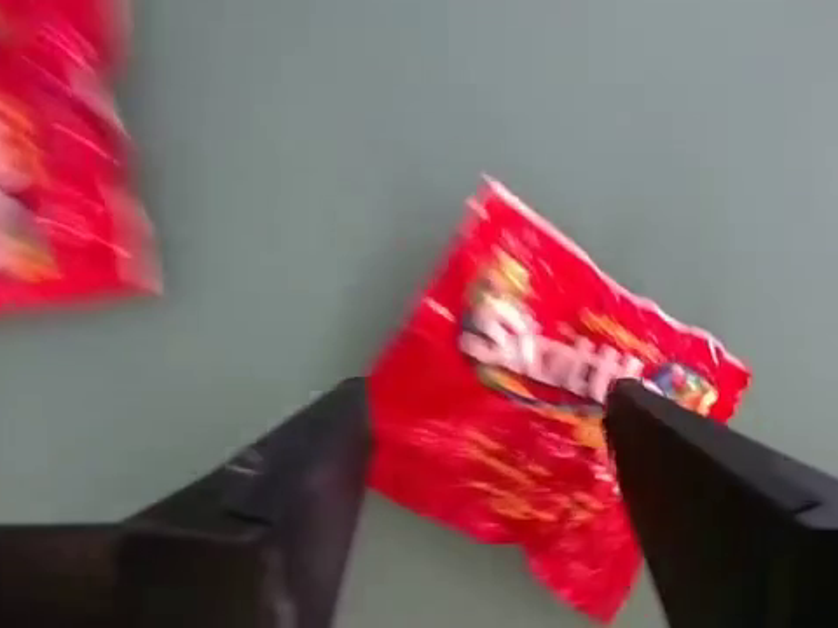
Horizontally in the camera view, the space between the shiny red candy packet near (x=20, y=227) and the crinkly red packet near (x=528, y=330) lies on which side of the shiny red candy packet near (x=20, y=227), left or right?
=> Right.
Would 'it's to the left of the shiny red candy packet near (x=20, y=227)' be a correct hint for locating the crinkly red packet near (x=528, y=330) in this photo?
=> No.
